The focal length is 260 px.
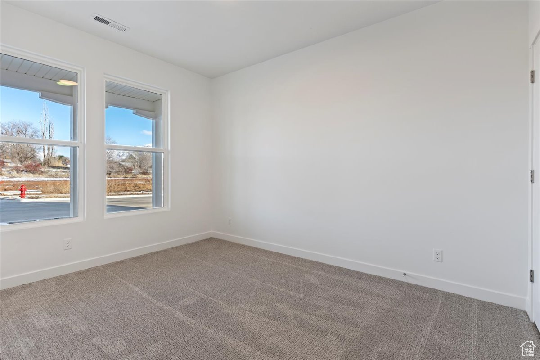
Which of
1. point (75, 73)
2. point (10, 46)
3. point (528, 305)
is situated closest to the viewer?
point (528, 305)

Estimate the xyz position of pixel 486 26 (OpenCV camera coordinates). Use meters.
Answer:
(1.96, -1.39, 2.38)

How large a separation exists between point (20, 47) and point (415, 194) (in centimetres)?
439

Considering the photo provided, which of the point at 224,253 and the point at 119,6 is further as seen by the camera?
the point at 224,253

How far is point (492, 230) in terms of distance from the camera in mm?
2379

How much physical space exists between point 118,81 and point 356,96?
313cm

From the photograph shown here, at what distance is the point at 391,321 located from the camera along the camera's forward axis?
2059mm

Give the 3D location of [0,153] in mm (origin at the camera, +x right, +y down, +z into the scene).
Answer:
(-2786, -272, 2713)

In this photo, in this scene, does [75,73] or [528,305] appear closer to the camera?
[528,305]

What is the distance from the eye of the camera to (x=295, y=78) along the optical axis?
144 inches

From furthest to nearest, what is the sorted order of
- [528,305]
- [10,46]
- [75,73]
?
[75,73] → [10,46] → [528,305]

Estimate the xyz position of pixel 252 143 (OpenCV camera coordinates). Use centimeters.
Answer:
(-28, -58, 418)

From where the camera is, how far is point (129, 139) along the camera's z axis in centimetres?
375

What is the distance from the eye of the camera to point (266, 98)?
13.1 ft

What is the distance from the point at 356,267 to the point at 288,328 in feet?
4.85

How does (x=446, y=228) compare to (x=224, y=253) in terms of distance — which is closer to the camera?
(x=446, y=228)

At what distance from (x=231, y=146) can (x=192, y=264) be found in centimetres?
201

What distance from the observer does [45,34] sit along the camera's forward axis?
288 centimetres

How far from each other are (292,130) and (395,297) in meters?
2.35

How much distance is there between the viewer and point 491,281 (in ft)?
7.82

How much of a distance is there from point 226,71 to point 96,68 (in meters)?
1.88

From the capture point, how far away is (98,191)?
10.9 feet

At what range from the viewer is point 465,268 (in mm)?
2504
